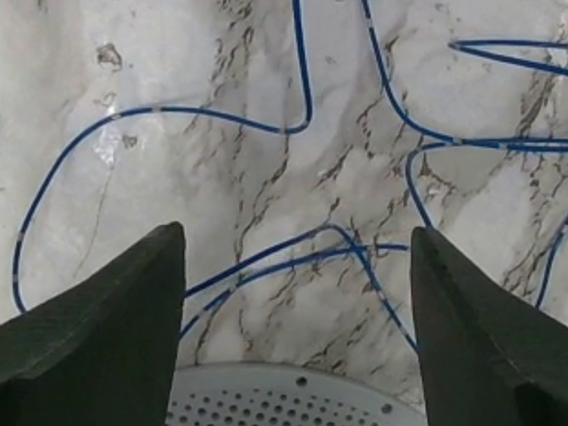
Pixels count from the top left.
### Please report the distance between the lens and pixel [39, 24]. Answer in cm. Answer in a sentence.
Seen from the camera, pixel [39, 24] lies at a depth of 20.6cm.

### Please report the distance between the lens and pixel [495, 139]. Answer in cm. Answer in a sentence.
Seen from the camera, pixel [495, 139] lies at a depth of 21.6cm.

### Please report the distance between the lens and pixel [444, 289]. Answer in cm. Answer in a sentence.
Seen from the camera, pixel [444, 289] lies at a depth of 10.7cm.

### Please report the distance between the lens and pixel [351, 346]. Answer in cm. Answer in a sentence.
Seen from the camera, pixel [351, 346] lies at a depth of 23.8cm.

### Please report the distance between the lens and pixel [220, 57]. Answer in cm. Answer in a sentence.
Seen from the camera, pixel [220, 57] lies at a depth of 20.9cm.

